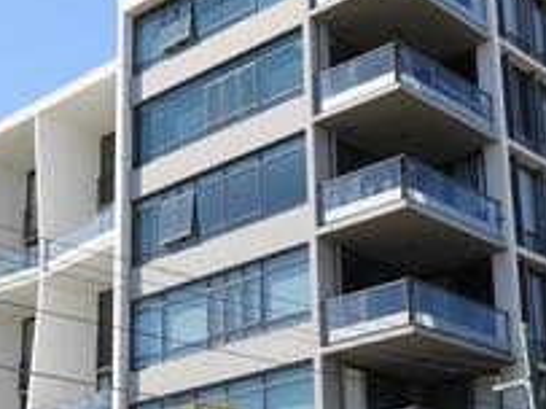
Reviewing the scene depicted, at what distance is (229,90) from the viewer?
36.0 meters

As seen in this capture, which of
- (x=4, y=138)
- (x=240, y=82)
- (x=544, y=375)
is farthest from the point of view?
(x=4, y=138)

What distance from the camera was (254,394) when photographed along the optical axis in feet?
107

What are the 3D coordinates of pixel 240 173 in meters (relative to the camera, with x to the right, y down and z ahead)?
(-0.83, -0.80, 34.79)

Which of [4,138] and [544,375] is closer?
[544,375]

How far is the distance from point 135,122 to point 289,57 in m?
6.07

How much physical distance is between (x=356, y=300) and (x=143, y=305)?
24.5 feet

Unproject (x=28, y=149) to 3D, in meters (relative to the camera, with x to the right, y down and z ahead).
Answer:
(-8.19, -1.84, 45.19)

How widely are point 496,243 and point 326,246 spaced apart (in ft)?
14.1

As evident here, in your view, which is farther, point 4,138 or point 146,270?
point 4,138

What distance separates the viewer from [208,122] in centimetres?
3620

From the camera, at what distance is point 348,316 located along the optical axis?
3111 cm

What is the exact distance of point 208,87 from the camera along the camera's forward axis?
1441 inches

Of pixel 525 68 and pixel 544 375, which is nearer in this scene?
pixel 544 375

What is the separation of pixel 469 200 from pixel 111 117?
538 inches

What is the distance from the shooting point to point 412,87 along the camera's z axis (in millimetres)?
31873

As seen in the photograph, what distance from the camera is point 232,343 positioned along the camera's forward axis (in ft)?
109

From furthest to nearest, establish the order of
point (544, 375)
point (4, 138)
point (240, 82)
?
1. point (4, 138)
2. point (240, 82)
3. point (544, 375)

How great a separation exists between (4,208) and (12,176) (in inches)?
51.2

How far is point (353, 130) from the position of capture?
34.0 meters

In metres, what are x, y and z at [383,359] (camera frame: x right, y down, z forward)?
(2.63, 3.69, 31.92)

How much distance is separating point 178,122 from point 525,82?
977 cm
